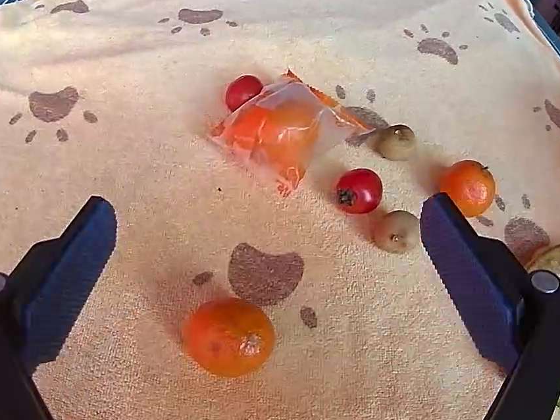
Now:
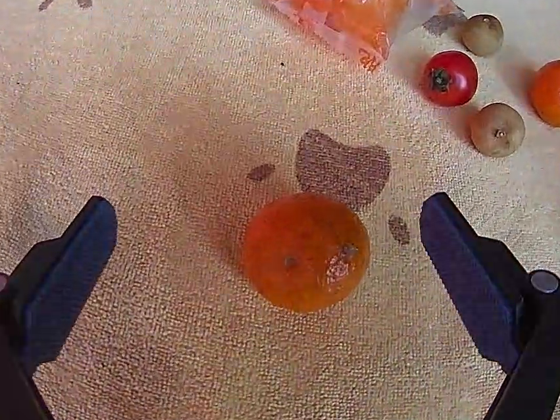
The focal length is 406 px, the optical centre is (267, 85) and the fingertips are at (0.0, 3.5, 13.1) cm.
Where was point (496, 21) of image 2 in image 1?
[408, 130]
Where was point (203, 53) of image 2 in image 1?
[157, 183]
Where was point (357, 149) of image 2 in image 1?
[277, 256]
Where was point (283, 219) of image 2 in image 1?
[211, 313]
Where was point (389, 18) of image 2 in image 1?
[301, 152]
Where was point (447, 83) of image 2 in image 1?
[352, 199]
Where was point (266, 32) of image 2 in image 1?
[207, 161]
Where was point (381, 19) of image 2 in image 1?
[292, 155]
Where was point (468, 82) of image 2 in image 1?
[372, 195]
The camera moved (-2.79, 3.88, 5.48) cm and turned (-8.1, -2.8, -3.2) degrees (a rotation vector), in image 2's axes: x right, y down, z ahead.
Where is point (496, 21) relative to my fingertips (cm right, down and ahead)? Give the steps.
In image 1: (408, 130)
Lens distortion: too large to triangulate
Depth ≈ 21.9 cm
Right of the camera ≈ 14.0 cm
Down from the camera ≈ -4.0 cm
From the fingertips = (right, down, depth) − fingertips = (14.0, -4.0, 21.9) − (0.0, 3.5, 13.1) = (14.0, -7.5, 8.8) cm
Between the fingers? no
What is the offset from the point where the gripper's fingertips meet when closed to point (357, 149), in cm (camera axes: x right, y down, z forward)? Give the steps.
In image 1: (277, 256)
Lens distortion: small
With the camera's turn undone = (277, 256) rotated by (8.1, 2.8, 3.2) degrees = (288, 193)
Parallax in x = 288 − 357 = -69 px
Pixels from centre = 288 − 267 = 21 px
Depth = (focal length × move right − pixels from centre × move ahead) ÷ parallax = (406 × (-2.79) − 21 × 5.48) ÷ (-69) = (-1132.74 − 115.08) ÷ (-69) = -1247.82 ÷ (-69) = 18.1 cm
Right of the camera = (x − centre x) × depth ÷ focal length = (357 − 267) × 18.1 ÷ 406 = 4.0 cm
Down from the camera = (y − centre y) × depth ÷ focal length = (149 − 85) × 18.1 ÷ 406 = 2.9 cm
From the fingertips = (right, down, depth) − fingertips = (4.0, 2.9, 18.1) − (0.0, 3.5, 13.1) = (4.0, -0.6, 5.0) cm
Between the fingers? no
